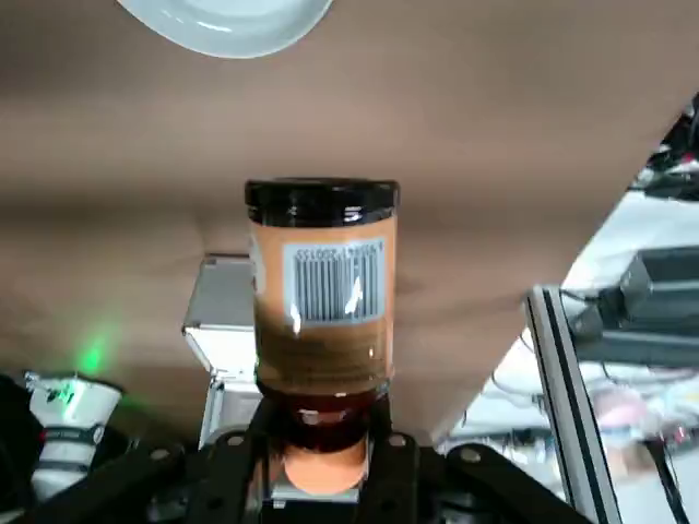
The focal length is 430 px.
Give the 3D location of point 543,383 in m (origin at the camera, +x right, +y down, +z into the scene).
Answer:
(0.263, 0.159, 0.578)

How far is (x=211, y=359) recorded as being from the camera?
615 mm

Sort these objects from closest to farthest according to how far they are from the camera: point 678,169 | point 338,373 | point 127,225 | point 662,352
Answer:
point 338,373 < point 678,169 < point 127,225 < point 662,352

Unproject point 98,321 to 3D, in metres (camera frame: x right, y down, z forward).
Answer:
(-0.473, 0.100, 0.787)

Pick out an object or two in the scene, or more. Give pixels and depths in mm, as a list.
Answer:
- iodophor [319,284]: 111 mm

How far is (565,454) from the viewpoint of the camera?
0.508m

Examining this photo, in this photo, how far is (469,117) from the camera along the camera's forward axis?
39.8cm

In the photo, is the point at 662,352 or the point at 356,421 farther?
the point at 662,352

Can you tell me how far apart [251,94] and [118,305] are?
518 millimetres

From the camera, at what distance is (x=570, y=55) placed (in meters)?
0.345

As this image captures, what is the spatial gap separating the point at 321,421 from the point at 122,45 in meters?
0.371

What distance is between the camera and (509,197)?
18.97 inches

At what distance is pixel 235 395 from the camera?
0.672 m

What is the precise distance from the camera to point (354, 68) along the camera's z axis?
36.2cm

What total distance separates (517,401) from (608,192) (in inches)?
29.94

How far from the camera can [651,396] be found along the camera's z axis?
101.5 cm

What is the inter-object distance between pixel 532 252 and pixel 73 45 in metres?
0.546

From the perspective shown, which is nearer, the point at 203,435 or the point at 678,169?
the point at 678,169
